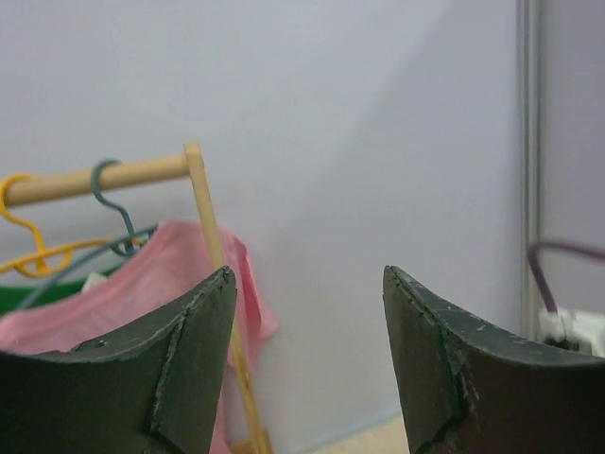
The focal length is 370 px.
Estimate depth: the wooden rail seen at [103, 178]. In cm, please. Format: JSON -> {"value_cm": 40.8}
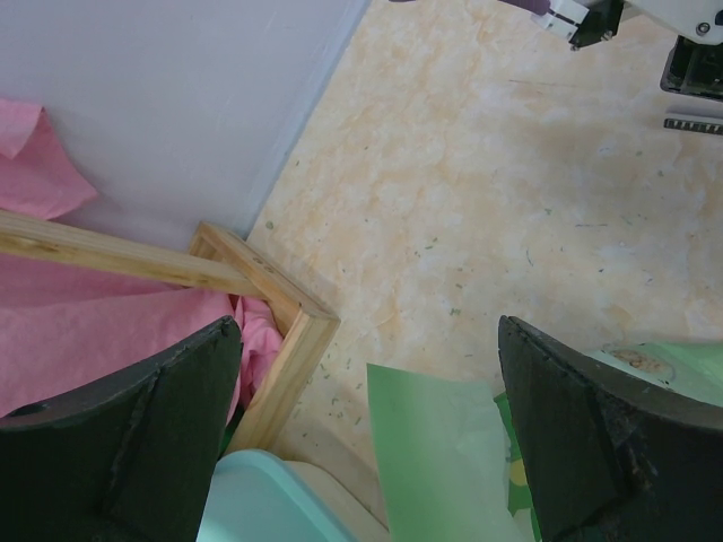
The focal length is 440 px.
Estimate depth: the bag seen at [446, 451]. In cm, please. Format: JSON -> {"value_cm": 24.1}
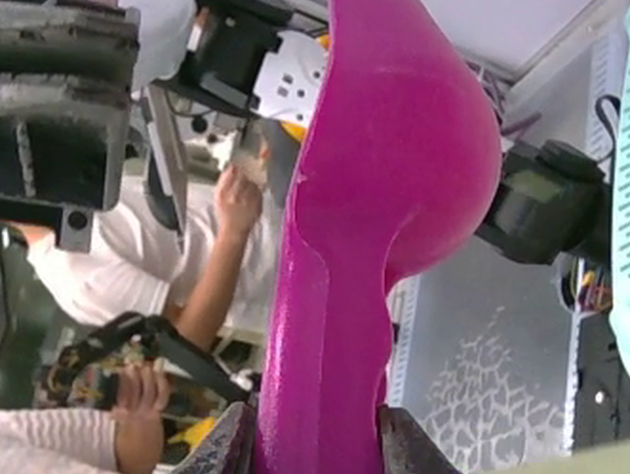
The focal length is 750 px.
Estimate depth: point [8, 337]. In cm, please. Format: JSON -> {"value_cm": 397.7}
